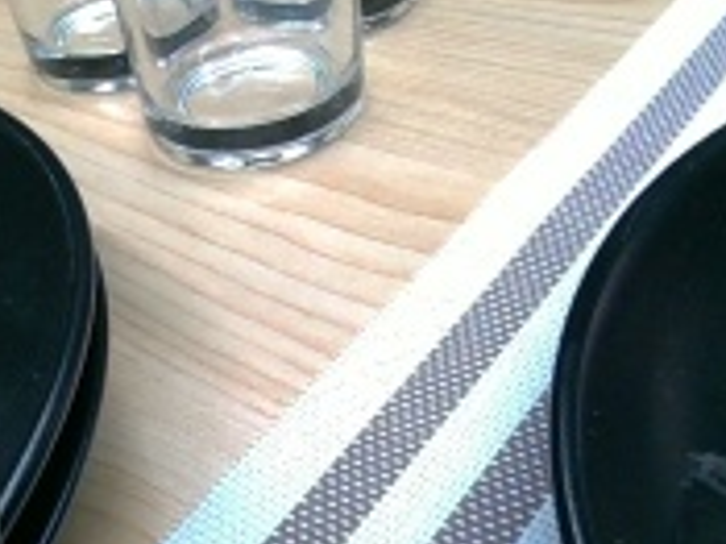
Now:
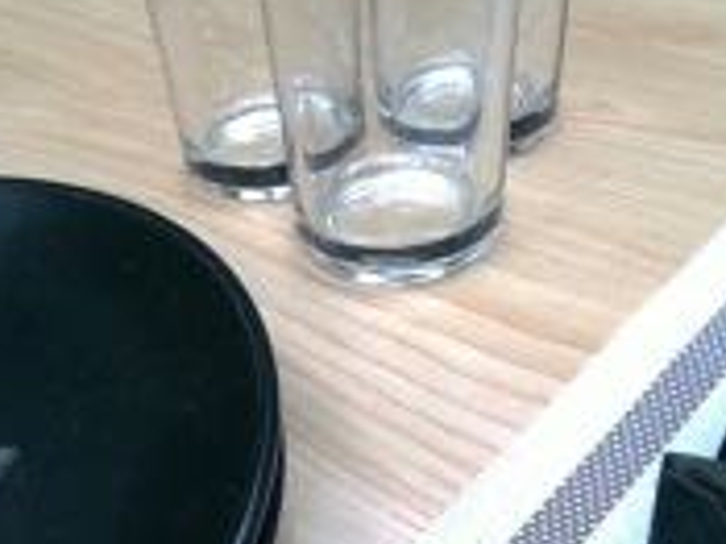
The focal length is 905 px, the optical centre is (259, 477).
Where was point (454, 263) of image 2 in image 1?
[313, 142]
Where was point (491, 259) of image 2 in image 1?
[352, 136]
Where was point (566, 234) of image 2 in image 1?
[432, 105]
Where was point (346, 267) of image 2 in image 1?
[199, 155]
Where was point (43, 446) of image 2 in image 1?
out of view
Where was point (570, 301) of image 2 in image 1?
[435, 172]
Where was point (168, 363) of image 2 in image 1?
out of view
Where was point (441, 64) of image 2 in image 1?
out of view
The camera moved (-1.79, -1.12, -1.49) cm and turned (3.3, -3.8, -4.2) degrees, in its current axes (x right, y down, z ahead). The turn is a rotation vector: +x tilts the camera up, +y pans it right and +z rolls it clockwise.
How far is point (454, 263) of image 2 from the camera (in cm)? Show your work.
Same point in image 1: (313, 142)
Lens distortion: small
With the camera's turn undone = (313, 142) rotated by (-3.3, 3.8, 4.2) degrees = (394, 205)
Disparity in x = 394 - 454 = -60 px
Pixels from centre = 394 - 259 = 135 px
Depth = (focal length * move right - pixels from centre * move ahead) / disparity = (905 * (-1.79) - 135 * (-1.49)) / (-60) = (-1619.95 - (-201.15)) / (-60) = -1418.8 / (-60) = 23.6 cm
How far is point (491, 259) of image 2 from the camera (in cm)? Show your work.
Same point in image 1: (352, 136)
Lens distortion: small
With the camera's turn undone = (352, 136) rotated by (-3.3, 3.8, 4.2) degrees = (433, 201)
Disparity in x = 433 - 491 = -58 px
Pixels from centre = 433 - 259 = 174 px
Depth = (focal length * move right - pixels from centre * move ahead) / disparity = (905 * (-1.79) - 174 * (-1.49)) / (-58) = (-1619.95 - (-259.26)) / (-58) = -1360.69 / (-58) = 23.5 cm
